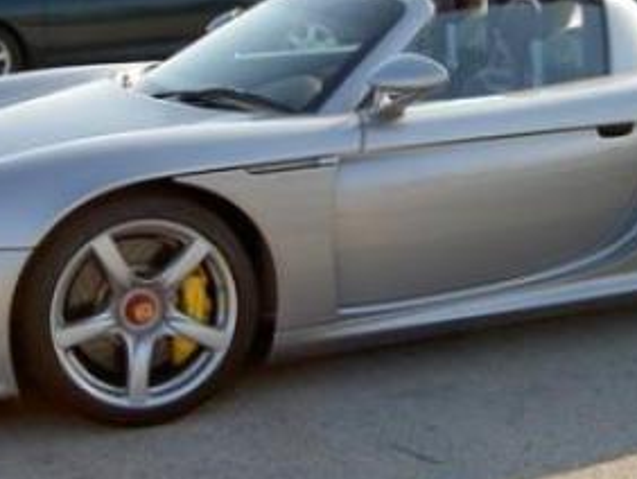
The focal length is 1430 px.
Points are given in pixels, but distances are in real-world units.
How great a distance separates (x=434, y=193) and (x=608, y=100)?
707 millimetres

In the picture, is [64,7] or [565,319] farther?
[64,7]

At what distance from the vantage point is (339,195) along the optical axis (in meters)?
4.13

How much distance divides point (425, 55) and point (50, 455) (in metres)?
1.67

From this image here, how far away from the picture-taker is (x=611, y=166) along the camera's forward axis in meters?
4.49

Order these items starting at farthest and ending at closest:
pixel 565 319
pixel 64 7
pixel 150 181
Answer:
pixel 64 7 > pixel 565 319 > pixel 150 181

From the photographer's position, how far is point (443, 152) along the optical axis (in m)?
4.27

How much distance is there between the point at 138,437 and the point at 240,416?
0.31 metres

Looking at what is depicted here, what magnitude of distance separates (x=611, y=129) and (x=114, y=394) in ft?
5.70

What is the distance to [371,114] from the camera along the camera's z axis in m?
4.23

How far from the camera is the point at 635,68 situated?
467 cm

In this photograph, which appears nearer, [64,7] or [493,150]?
[493,150]

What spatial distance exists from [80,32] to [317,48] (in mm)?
6032

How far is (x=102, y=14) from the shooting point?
1027 centimetres

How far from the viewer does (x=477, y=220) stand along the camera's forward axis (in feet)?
14.1

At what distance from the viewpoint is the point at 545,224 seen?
4.42 metres

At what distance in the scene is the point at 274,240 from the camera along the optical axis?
160 inches

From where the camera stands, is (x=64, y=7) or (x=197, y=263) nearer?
(x=197, y=263)

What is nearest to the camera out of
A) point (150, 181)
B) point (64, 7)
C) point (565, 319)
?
point (150, 181)

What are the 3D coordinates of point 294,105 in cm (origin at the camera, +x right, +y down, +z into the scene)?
(-7, -41, 434)

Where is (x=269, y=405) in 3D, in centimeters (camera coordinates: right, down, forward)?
(-14, 48, 422)

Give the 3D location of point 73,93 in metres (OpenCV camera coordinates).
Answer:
(-0.85, -0.51, 4.97)

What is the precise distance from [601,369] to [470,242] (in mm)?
592
